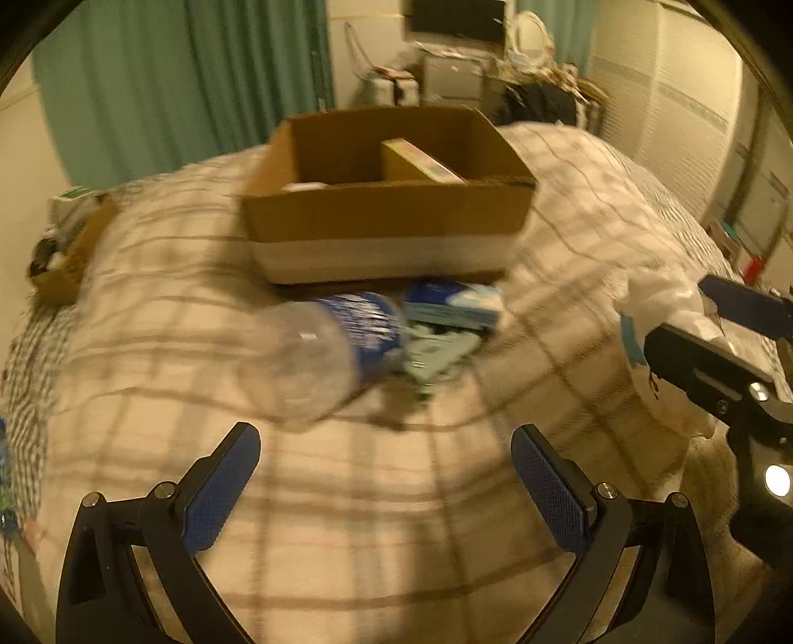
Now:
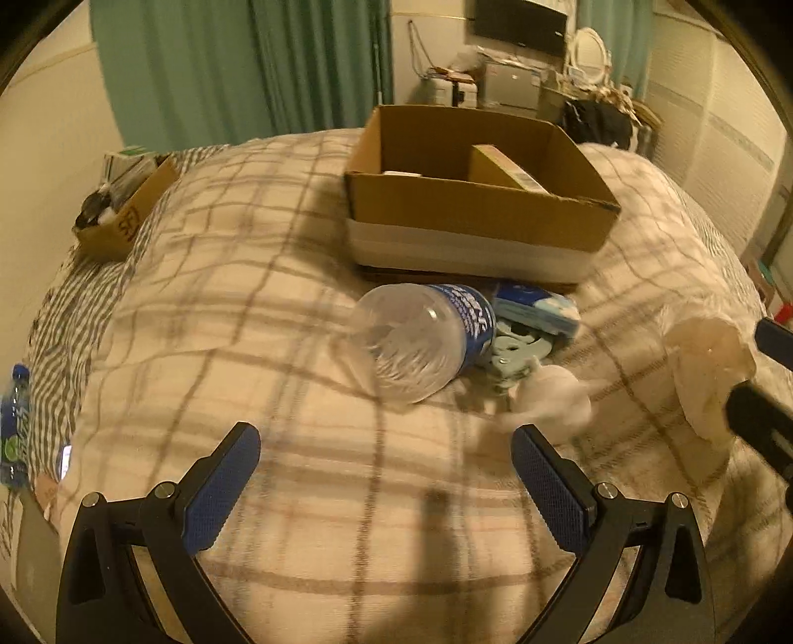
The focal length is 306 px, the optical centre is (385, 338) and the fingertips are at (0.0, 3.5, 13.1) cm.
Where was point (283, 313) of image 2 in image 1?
[194, 345]
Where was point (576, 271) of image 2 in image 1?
[502, 256]
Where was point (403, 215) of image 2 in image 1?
[305, 229]
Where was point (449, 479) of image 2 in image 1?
[351, 495]
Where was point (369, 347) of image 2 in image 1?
[272, 369]
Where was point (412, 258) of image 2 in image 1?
[320, 270]
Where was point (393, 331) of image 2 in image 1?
[291, 350]
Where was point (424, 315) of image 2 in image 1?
[316, 332]
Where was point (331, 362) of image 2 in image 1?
[234, 388]
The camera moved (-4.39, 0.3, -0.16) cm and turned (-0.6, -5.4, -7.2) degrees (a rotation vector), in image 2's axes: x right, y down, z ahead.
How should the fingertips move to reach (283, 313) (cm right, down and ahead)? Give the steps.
Match in image 1: (194, 345)
Lens distortion: too large to triangulate
Depth: about 18.4 cm
Right of the camera: about -6.4 cm
Down from the camera: about -1.6 cm
Offset = (right, down, depth) - fingertips = (-6.4, -1.6, 18.4) - (0.0, 3.5, 13.1) = (-6.4, -5.1, 5.3) cm
If I closed now, would that point be between the fingertips? no
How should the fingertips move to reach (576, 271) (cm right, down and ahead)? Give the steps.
Match in image 1: (502, 256)
Lens distortion: too large to triangulate
Depth: about 22.9 cm
Right of the camera: about 17.1 cm
Down from the camera: about -6.0 cm
Offset = (right, down, depth) - fingertips = (17.1, -6.0, 22.9) - (0.0, 3.5, 13.1) = (17.1, -9.5, 9.8) cm
If I closed now, would that point be between the fingertips? no
